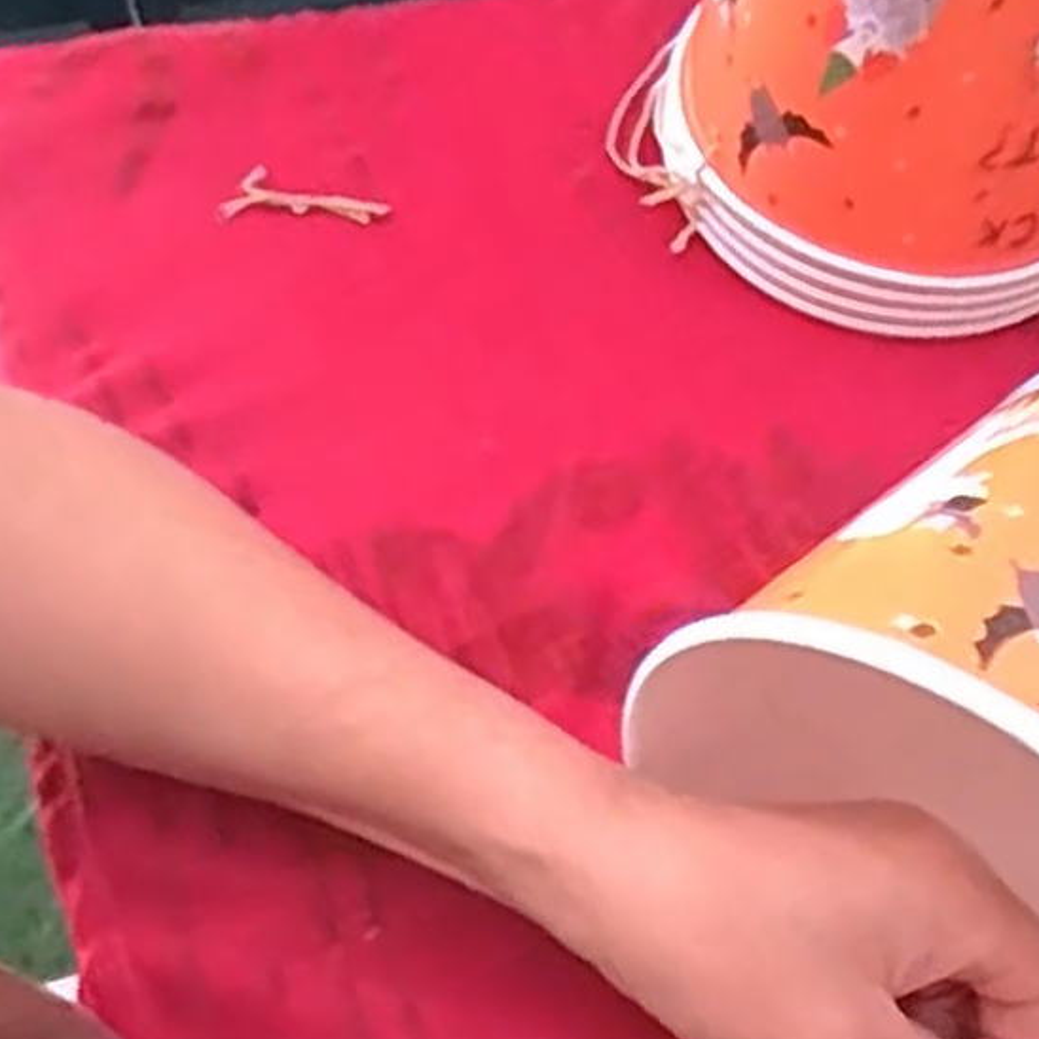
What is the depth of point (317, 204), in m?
0.483
